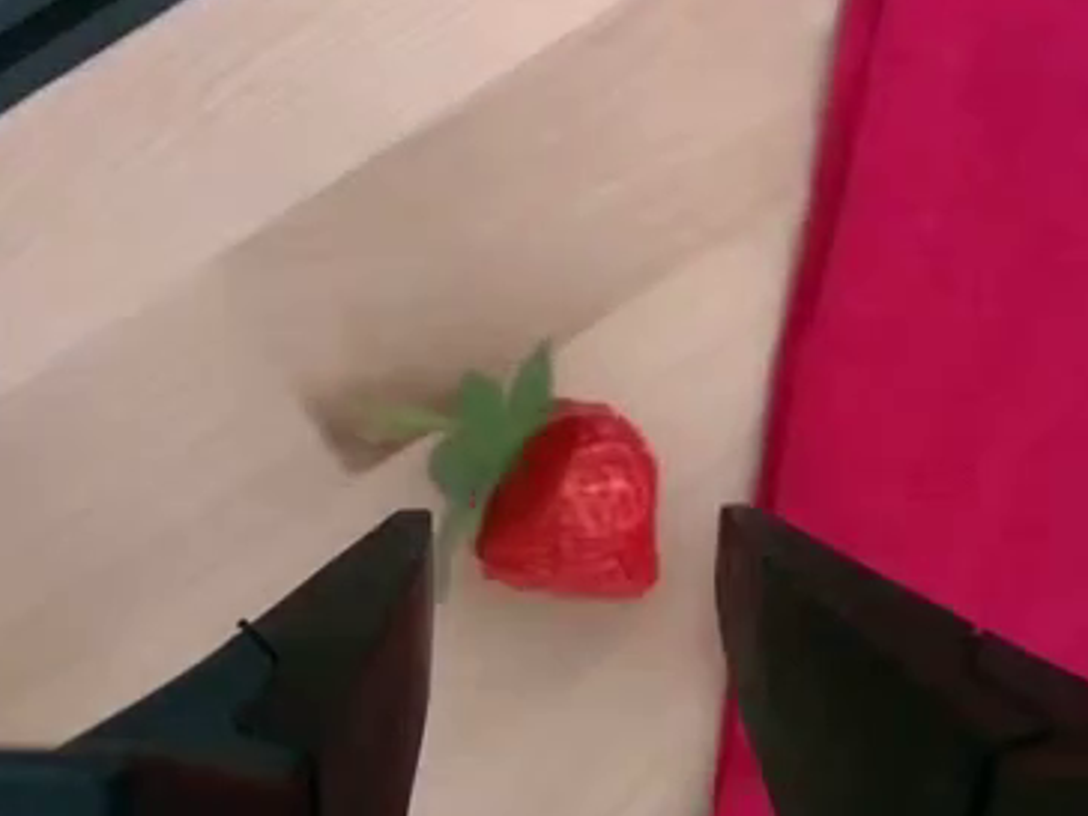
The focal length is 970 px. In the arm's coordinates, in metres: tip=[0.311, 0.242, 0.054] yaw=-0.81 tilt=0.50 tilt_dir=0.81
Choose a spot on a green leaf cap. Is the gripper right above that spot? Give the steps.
Green leaf cap: pixel (473, 446)
Going straight down, the gripper lands at: (558, 541)
Offset right in the image ≈ -0.012 m
Offset up in the image ≈ 0.013 m
Image right, in the arm's axes = (cos(yaw), sin(yaw)) = (cos(-0.81), sin(-0.81)) = (0.689, -0.724)
Image up, in the arm's axes = (-sin(yaw), cos(yaw)) = (0.724, 0.689)
Move = offset right × image right + offset up × image up = -0.012 × (0.689, -0.724) + 0.013 × (0.724, 0.689) = (0.001, 0.018) m
Target = tip + move = (0.311, 0.242) + (0.001, 0.018) = (0.312, 0.260) m
Distance to move = √(0.001² + 0.018²) = 0.018 m
Lined up (within 0.02 m)? 0.018 < 0.02, so yes
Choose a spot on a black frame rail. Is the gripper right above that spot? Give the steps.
Black frame rail: pixel (88, 13)
Going straight down, the gripper lands at: (558, 541)
Offset right in the image ≈ -0.083 m
Offset up in the image ≈ 0.093 m
Image right, in the arm's axes = (cos(yaw), sin(yaw)) = (cos(-0.81), sin(-0.81)) = (0.689, -0.724)
Image up, in the arm's axes = (-sin(yaw), cos(yaw)) = (0.724, 0.689)
Move = offset right × image right + offset up × image up = -0.083 × (0.689, -0.724) + 0.093 × (0.724, 0.689) = (0.010, 0.124) m
Target = tip + move = (0.311, 0.242) + (0.010, 0.124) = (0.321, 0.366) m
Distance to move = √(0.010² + 0.124²) = 0.124 m
Lined up (within 0.02 m)? 0.124 ≥ 0.02, so no
